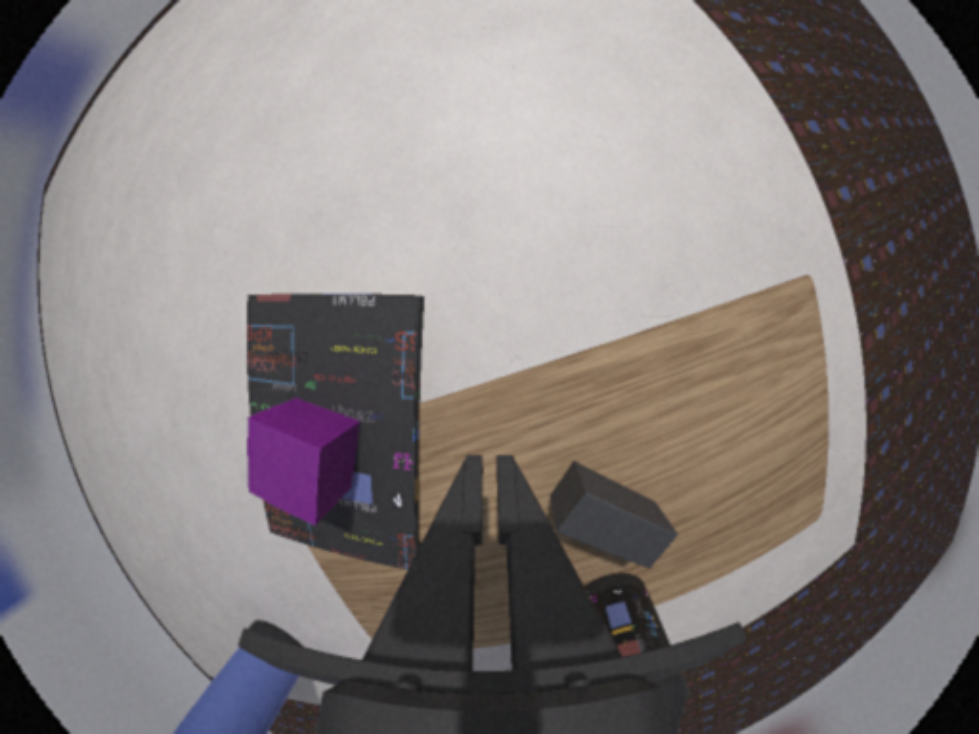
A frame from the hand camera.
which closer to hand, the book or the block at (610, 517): The block
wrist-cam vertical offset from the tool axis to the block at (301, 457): 29 mm down
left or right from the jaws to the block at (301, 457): Left
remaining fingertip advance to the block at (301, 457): 25 mm
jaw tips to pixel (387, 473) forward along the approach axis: 60 mm
